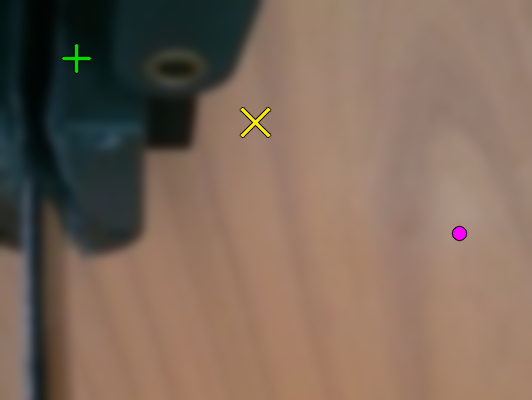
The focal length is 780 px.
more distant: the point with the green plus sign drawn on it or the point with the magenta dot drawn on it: The point with the magenta dot drawn on it
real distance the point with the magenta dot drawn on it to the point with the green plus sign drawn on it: 3 inches
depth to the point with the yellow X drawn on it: 5 inches
